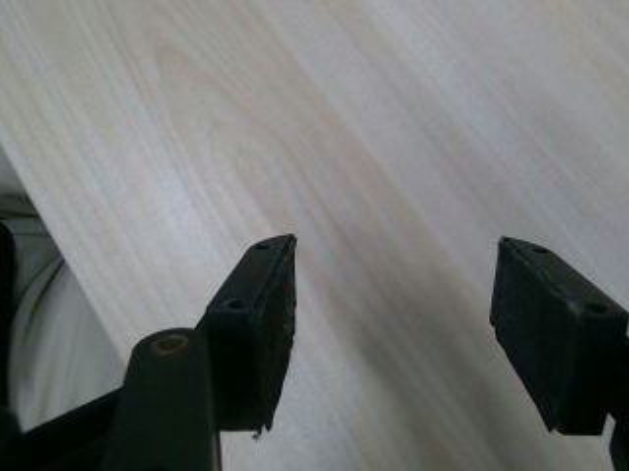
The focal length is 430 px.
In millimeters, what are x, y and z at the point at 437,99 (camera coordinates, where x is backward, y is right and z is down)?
(-138, 41, -45)

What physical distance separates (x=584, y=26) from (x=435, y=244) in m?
0.087

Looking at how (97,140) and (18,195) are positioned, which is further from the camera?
(18,195)

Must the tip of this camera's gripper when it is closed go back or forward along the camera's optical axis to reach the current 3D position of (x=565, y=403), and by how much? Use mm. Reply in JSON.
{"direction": "back", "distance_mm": 43}

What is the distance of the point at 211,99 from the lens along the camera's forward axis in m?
0.154

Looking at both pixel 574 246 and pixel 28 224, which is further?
pixel 28 224

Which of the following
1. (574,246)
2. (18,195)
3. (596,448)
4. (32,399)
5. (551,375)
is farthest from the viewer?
(18,195)

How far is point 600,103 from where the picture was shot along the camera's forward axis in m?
0.127

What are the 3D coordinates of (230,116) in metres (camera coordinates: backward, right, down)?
(-0.152, -0.029, -0.041)

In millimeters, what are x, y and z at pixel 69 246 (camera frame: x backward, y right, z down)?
(-158, -86, 4)

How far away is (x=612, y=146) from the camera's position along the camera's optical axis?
0.125 metres

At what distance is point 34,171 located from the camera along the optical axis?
0.165 metres

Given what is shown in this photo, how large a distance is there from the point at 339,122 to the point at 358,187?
0.024 metres

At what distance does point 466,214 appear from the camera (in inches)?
5.16

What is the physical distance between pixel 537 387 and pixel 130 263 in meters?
0.131

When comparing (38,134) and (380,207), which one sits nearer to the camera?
(380,207)

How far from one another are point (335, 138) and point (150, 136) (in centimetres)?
6.7

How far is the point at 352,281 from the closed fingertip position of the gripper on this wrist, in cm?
2.7

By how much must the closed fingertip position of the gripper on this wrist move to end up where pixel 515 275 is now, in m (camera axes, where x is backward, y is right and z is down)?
(0.026, 0.023, 0.002)

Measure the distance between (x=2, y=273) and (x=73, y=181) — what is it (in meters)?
0.155

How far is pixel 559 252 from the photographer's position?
0.124m

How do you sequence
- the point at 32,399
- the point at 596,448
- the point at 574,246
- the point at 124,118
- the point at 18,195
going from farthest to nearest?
the point at 18,195
the point at 32,399
the point at 124,118
the point at 574,246
the point at 596,448

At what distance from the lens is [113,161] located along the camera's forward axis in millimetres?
159

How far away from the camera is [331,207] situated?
0.140m

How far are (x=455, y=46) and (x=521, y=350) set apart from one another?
0.104m

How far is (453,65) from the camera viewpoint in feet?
0.453

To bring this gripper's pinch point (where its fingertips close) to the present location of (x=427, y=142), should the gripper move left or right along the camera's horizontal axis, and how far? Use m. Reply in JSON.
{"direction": "right", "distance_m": 0.018}
